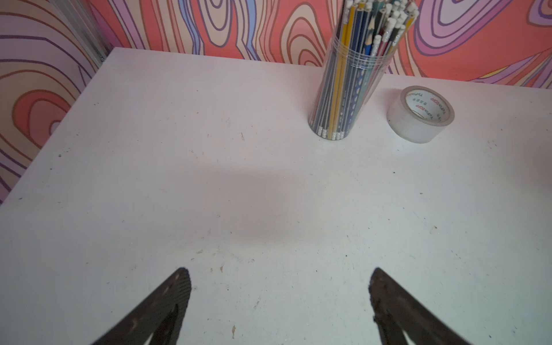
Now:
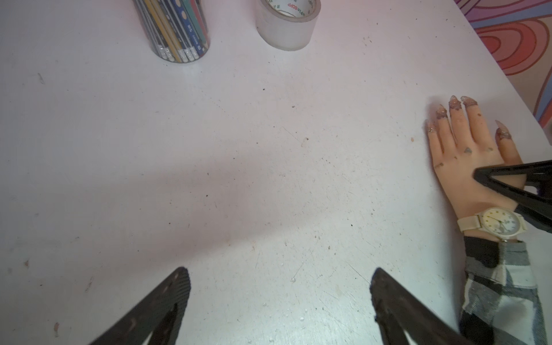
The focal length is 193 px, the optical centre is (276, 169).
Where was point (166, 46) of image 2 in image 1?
[327, 128]
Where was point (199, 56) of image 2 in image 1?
[343, 137]
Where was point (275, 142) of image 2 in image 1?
[405, 223]
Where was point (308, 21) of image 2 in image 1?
[440, 126]
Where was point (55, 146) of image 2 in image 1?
[245, 185]
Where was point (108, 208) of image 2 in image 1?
[274, 243]
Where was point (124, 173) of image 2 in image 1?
[286, 217]
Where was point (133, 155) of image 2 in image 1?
[293, 205]
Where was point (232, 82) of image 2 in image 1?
[367, 161]
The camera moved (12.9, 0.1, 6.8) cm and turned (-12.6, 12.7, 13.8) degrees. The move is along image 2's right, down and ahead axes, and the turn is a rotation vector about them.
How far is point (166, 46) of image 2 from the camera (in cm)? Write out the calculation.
In image 1: (327, 128)
Lens distortion: small, but non-square pixels can throw off triangulation
Depth by eye ~ 25.0 cm
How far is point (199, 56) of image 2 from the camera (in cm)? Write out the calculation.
In image 1: (343, 137)
Lens distortion: small, but non-square pixels can throw off triangulation
Depth by eye ~ 27.6 cm
